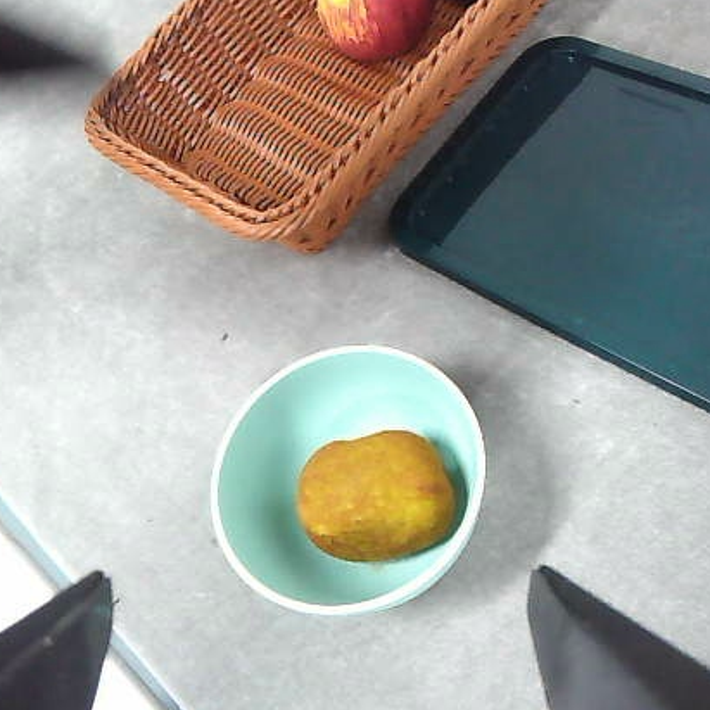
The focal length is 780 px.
open gripper how much for the fruit @ <377, 496>?
6.6 cm.
Which is farther out, the bowl or the fruit @ <377, 496>?
The bowl.
